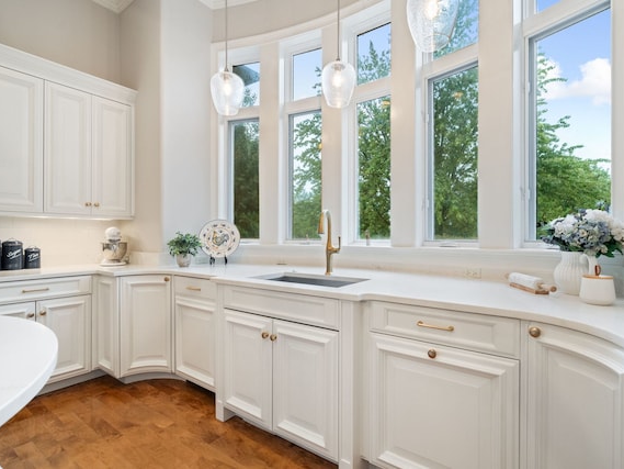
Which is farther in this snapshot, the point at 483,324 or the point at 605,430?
the point at 483,324

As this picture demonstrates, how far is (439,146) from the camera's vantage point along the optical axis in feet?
7.69

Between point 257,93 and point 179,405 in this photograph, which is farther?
point 257,93

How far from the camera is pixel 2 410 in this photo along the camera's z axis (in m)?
0.49

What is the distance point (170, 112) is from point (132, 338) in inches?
73.5

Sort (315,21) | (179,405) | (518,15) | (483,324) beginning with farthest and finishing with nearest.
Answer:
(315,21), (179,405), (518,15), (483,324)

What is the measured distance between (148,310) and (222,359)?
0.91 meters

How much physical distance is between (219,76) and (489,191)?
5.91 ft

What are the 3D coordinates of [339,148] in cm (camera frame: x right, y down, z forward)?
(22, -69, 275)

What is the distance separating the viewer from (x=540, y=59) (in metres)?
1.92

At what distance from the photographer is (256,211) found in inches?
130

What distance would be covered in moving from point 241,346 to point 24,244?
82.0 inches

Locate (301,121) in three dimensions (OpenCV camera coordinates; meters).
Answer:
(-0.10, -1.03, 3.12)

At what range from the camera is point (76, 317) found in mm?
2593

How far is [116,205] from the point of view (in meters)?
3.03

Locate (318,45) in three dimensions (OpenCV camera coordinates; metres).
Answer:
(0.06, -1.66, 3.02)

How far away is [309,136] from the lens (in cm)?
306

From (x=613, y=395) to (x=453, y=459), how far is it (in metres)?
0.66

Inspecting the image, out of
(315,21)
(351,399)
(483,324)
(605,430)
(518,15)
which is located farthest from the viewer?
(315,21)

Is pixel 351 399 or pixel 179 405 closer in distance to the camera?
pixel 351 399

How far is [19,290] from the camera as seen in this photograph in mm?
2340

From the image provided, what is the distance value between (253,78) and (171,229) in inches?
64.7

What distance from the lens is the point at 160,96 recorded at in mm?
2941
